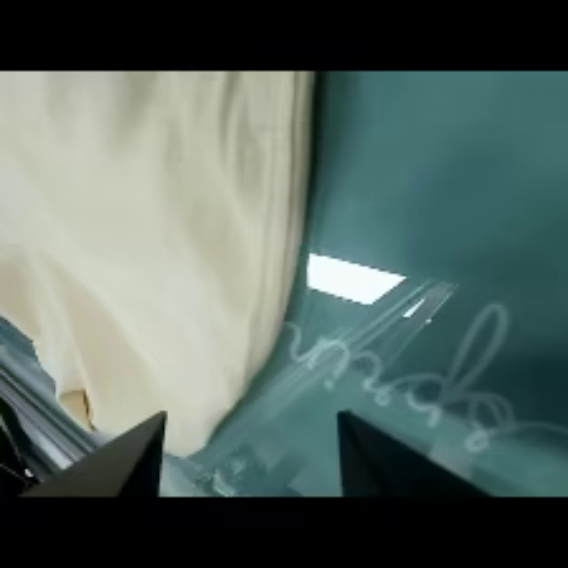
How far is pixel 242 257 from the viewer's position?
185 millimetres

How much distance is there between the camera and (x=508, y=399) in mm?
140

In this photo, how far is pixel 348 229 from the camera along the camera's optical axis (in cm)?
15.0

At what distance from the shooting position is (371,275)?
15.2 centimetres

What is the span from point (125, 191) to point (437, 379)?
0.131 m

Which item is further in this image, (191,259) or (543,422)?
(191,259)

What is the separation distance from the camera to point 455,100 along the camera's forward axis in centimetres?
11.3

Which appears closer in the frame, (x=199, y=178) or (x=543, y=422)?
(x=543, y=422)

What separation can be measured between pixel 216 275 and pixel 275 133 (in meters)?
0.064

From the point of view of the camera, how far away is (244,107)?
151 millimetres

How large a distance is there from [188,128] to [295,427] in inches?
4.45

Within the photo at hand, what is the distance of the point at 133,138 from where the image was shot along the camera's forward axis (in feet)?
0.643

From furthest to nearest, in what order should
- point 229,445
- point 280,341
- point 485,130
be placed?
point 229,445
point 280,341
point 485,130

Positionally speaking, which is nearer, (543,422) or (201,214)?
(543,422)

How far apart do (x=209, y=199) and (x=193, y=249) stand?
0.081ft

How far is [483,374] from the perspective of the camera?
0.465ft

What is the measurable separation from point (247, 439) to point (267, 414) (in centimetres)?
3.0

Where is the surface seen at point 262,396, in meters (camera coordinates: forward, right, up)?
(0.225, 0.006, -0.031)

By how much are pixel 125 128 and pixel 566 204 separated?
14.0 cm

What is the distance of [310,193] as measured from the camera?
0.154 meters

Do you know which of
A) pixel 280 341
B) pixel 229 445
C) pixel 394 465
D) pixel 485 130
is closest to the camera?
pixel 485 130

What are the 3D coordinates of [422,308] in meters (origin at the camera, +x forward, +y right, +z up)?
(0.146, 0.044, 0.002)

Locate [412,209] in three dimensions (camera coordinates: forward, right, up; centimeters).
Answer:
(13.3, 3.8, 2.4)
